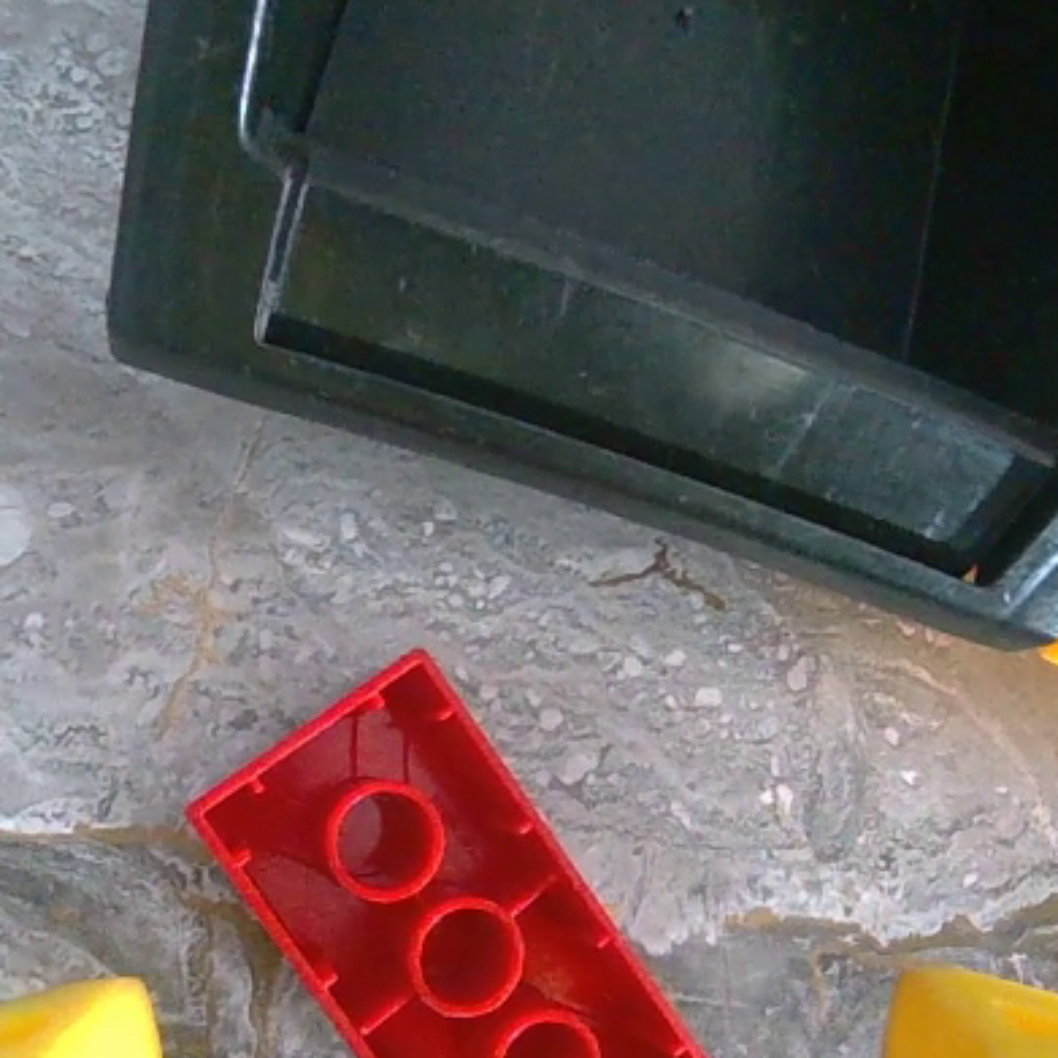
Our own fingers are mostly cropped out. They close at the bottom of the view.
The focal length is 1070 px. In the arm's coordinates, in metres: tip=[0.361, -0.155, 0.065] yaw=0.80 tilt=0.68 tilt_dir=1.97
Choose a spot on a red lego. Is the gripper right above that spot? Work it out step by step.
Red lego: pixel (382, 842)
Spot straight below the gripper: (441, 986)
Error right in the picture ≈ -0.006 m
Error up in the picture ≈ 0.015 m
Picture right, in the arm's axes = (cos(yaw), sin(yaw)) = (cos(0.80), sin(0.80)) = (0.697, 0.717)
Picture up, in the arm's axes = (-sin(yaw), cos(yaw)) = (-0.717, 0.697)
Move = error right × picture right + error up × picture up = -0.006 × (0.697, 0.717) + 0.015 × (-0.717, 0.697) = (-0.015, 0.006) m
Goal = tip + move = (0.361, -0.155) + (-0.015, 0.006) = (0.346, -0.149) m
Length of the move = √((-0.015)² + 0.006²) = 0.016 m
Lined up (within 0.02 m)? 0.016 < 0.02, so yes
